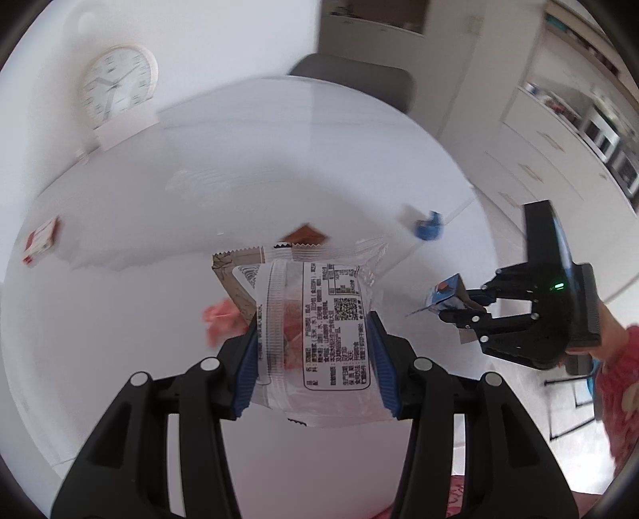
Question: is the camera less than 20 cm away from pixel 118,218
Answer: No.

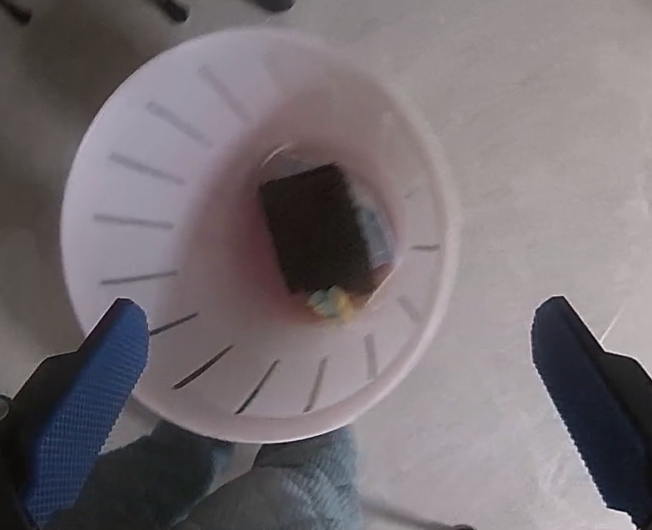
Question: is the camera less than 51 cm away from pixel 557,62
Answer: No.

